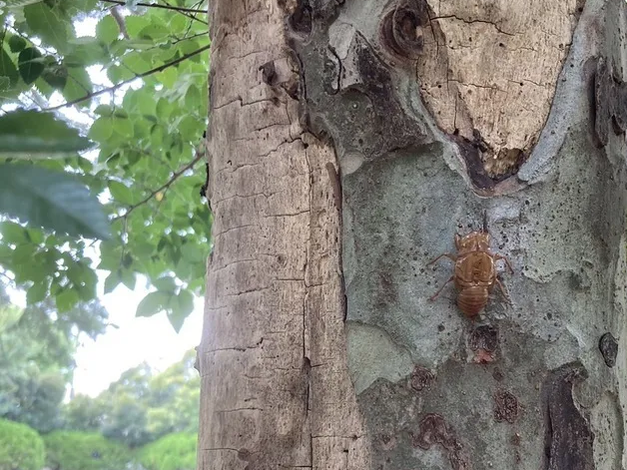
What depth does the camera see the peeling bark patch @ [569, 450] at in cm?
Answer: 35.6 centimeters
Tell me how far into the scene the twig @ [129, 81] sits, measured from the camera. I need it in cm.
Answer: 60.5 centimeters
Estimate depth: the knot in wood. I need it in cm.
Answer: 36.6 centimeters
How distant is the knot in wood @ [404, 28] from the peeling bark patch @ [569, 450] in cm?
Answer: 15.9 centimeters
